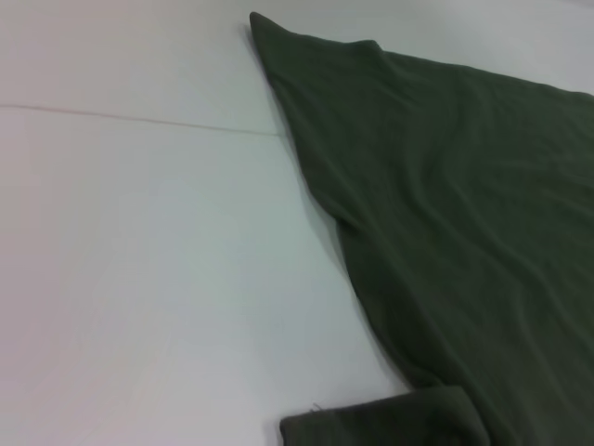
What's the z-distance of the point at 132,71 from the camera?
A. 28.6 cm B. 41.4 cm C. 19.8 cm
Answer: B
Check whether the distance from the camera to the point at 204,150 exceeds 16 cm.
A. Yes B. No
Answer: A
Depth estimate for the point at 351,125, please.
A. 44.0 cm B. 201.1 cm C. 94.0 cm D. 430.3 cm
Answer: A
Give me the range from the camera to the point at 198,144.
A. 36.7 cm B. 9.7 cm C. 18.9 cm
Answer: A
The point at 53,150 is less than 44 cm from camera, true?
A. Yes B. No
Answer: A
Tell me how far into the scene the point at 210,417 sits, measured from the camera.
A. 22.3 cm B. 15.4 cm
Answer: A
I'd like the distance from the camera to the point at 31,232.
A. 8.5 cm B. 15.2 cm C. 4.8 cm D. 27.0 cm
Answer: D
